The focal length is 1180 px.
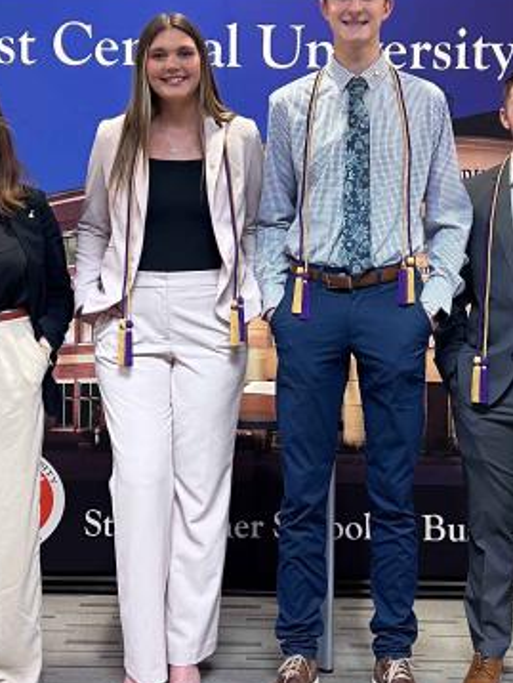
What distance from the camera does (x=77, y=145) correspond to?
425 cm

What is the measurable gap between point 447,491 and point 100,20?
209cm

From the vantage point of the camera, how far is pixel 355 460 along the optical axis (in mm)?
4078

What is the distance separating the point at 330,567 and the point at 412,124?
1246 mm

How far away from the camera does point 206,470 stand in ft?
10.3

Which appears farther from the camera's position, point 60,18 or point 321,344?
point 60,18

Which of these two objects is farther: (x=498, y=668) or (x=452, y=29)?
(x=452, y=29)

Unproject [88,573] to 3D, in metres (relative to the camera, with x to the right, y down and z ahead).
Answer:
(-0.58, 0.79, 4.19)

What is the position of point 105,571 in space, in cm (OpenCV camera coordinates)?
(-52, 79, 419)

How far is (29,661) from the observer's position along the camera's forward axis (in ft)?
10.5

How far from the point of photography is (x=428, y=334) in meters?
3.03

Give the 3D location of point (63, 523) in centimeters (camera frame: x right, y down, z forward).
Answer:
(-66, 62, 413)

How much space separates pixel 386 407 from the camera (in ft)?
10.1

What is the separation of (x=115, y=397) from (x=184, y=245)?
44 centimetres

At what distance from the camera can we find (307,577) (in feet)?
10.5

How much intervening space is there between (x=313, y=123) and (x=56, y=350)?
3.02ft

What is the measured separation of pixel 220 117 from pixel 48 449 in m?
1.49

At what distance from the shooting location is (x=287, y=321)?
3.04 metres

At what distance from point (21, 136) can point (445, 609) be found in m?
2.20

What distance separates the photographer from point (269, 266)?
3090 millimetres

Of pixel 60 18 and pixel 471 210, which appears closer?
pixel 471 210
